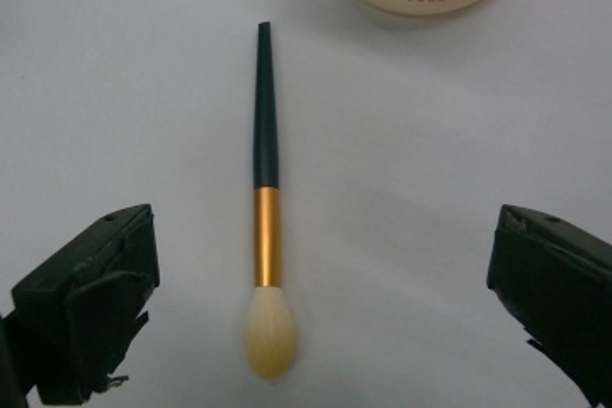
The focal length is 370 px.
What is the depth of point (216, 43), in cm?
21.4
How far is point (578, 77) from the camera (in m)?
0.176
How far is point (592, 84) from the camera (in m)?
0.174
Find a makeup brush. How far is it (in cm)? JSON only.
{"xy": [271, 342], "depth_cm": 15.9}
